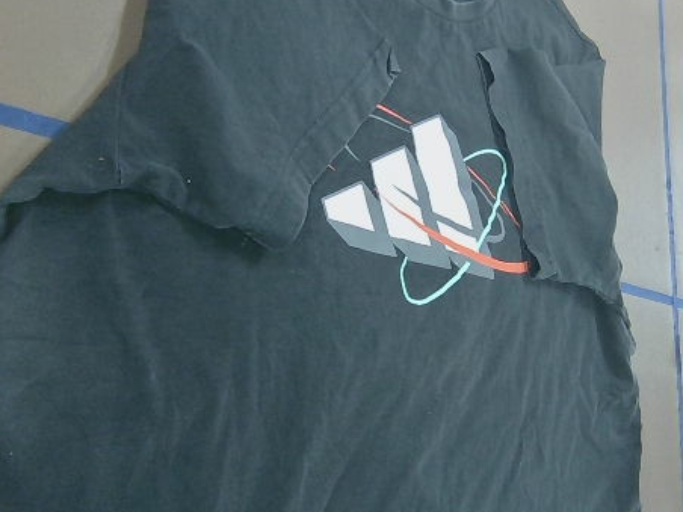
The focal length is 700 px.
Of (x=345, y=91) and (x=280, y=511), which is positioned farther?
(x=345, y=91)

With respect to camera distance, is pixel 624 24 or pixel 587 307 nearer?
pixel 587 307

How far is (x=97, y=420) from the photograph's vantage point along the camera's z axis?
321 millimetres

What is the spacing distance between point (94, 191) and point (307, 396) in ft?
0.522

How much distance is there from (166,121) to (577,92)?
0.424 m

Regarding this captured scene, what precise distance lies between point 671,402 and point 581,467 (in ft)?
0.633

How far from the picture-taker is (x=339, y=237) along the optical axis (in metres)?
0.433

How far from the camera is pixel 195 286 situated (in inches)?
14.31

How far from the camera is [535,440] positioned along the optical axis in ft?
1.751

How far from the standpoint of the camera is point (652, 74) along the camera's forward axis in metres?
0.773

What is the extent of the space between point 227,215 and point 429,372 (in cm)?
18.2

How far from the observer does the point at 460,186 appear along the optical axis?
0.516 m

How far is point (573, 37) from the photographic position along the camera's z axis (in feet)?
2.154

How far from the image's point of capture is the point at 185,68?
36.3cm

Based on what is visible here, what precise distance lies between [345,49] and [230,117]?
11.9 cm

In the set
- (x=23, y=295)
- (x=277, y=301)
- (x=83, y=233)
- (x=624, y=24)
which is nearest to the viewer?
(x=23, y=295)

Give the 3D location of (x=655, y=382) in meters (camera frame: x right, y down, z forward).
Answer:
(0.311, 0.126, 0.683)

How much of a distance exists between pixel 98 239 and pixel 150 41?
10.4 centimetres

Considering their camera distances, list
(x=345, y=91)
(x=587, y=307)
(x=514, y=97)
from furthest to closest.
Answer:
1. (x=587, y=307)
2. (x=514, y=97)
3. (x=345, y=91)

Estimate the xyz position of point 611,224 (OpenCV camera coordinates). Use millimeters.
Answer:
(239, -28, 611)

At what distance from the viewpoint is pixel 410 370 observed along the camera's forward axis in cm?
45.4

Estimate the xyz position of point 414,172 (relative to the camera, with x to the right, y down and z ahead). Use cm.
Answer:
(5.1, -5.8, 48.7)

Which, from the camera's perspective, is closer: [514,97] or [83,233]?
[83,233]
